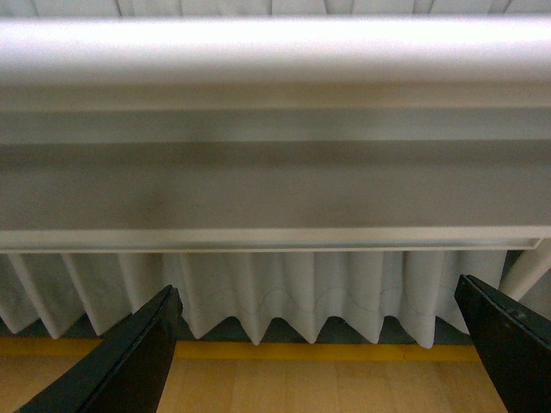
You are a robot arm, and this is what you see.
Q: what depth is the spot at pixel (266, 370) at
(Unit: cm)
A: Around 75.8 centimeters.
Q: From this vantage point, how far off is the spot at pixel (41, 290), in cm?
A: Its depth is about 76.8 centimeters.
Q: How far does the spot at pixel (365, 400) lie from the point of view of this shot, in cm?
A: It's 71.7 centimeters away.
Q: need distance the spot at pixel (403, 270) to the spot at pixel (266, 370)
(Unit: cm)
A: Roughly 38.6 centimeters.
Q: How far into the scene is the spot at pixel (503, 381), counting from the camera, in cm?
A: 8.1 centimeters or so.
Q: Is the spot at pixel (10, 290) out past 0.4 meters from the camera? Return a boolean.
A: true
